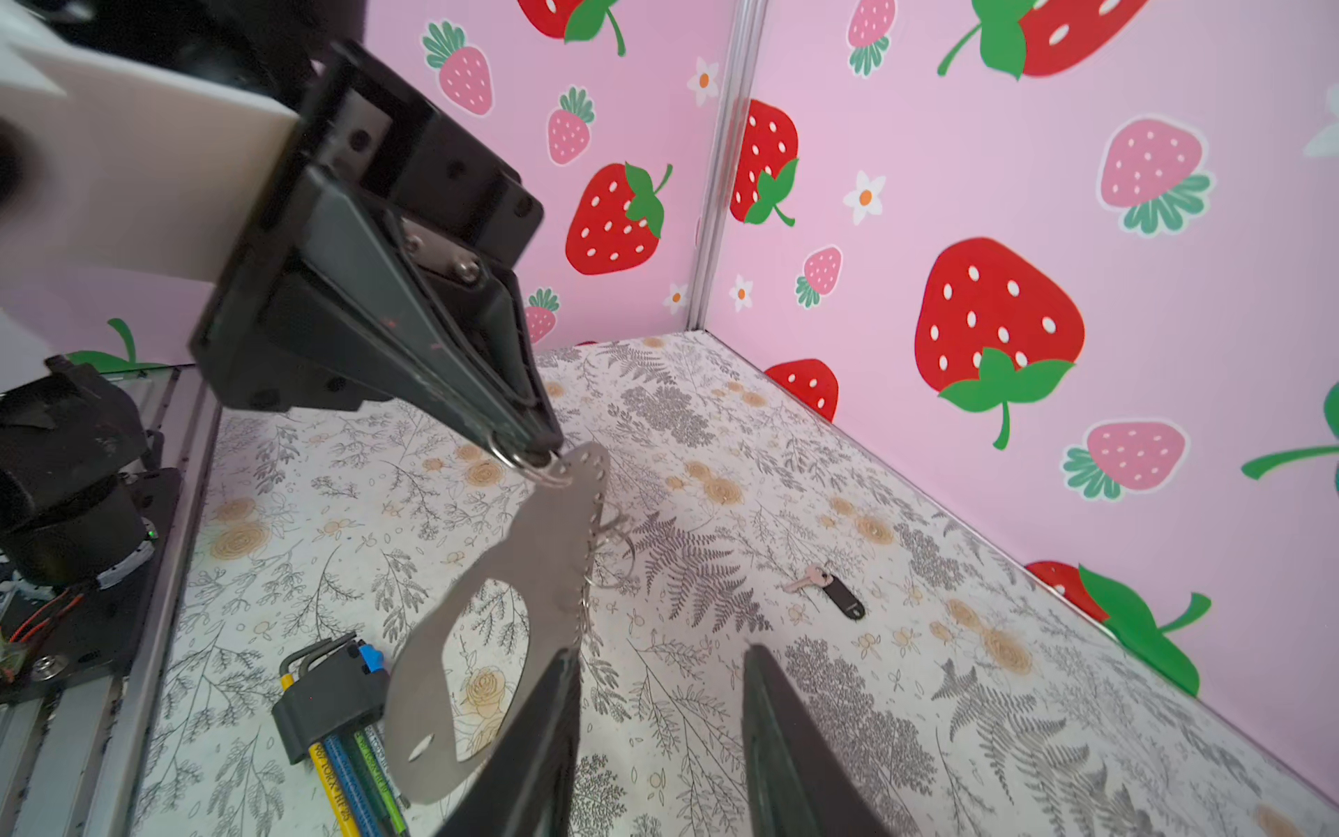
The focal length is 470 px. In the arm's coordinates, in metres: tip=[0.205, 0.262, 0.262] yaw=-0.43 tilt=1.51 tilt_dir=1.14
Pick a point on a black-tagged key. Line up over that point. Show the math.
Black-tagged key: pixel (834, 588)
Where the gripper would land: below the image
Gap right in the image ≈ 0.209 m
Gap up in the image ≈ 0.249 m
Image right, in the arm's axes = (cos(yaw), sin(yaw)) = (cos(-0.43), sin(-0.43)) = (0.909, -0.417)
Image up, in the arm's axes = (-sin(yaw), cos(yaw)) = (0.417, 0.909)
Move = gap right × image right + gap up × image up = 0.209 × (0.909, -0.417) + 0.249 × (0.417, 0.909) = (0.294, 0.139) m
New position = tip + move = (0.205, 0.262) + (0.294, 0.139) = (0.499, 0.401) m
Length of the move = √(0.294² + 0.139²) = 0.325 m
Lined up to begin with (within 0.02 m)? 0.325 ≥ 0.02, so no
